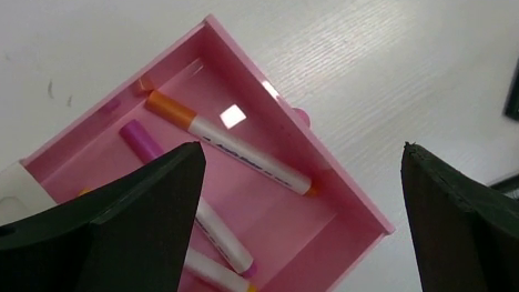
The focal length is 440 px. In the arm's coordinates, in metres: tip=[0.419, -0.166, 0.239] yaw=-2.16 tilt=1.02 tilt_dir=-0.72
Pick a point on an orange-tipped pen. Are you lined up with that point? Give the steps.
Orange-tipped pen: pixel (231, 147)
Spot straight below the gripper: (264, 155)
Error right in the picture ≈ -0.021 m
Error up in the picture ≈ 0.006 m
Picture right, in the arm's axes = (cos(yaw), sin(yaw)) = (cos(-2.16), sin(-2.16)) = (-0.556, -0.831)
Picture up, in the arm's axes = (-sin(yaw), cos(yaw)) = (0.831, -0.556)
Move = error right · picture right + error up · picture up = -0.021 · (-0.556, -0.831) + 0.006 · (0.831, -0.556) = (0.017, 0.014) m
Goal = tip + move = (0.419, -0.166) + (0.017, 0.014) = (0.436, -0.152) m
Distance to move = √(0.017² + 0.014²) = 0.022 m
Lined up (within 0.02 m)? 0.022 ≥ 0.02, so no
